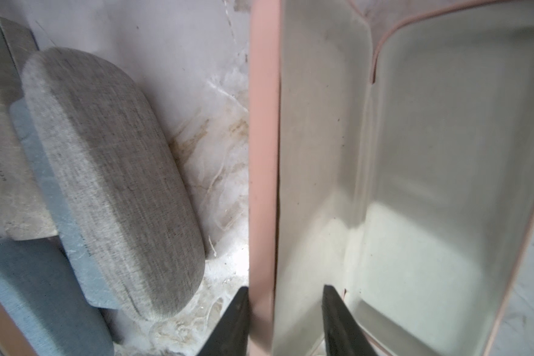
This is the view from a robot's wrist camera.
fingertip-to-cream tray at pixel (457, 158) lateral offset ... right by 86 mm
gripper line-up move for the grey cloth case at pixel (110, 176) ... left by 94 mm, up by 42 mm
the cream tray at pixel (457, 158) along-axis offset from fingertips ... 36 mm
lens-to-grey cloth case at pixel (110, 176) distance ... 108 mm
